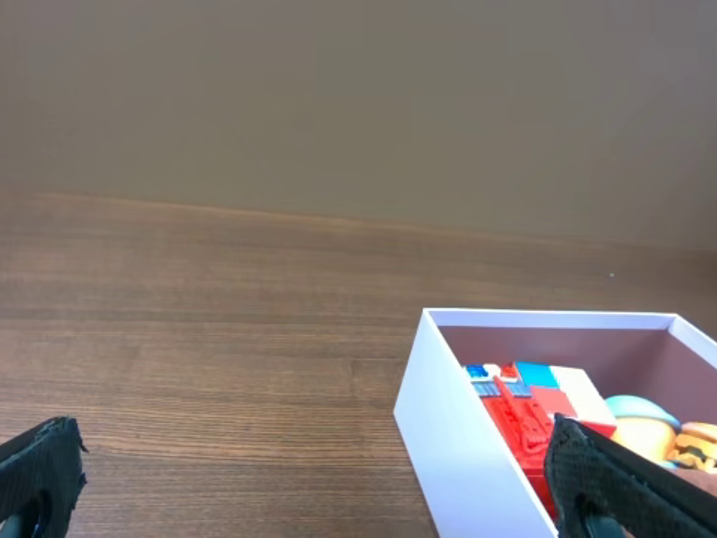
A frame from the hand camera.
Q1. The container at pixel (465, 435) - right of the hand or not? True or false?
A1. true

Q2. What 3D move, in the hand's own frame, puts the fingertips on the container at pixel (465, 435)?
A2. 0.076 m right; 0.109 m down; 0.111 m forward

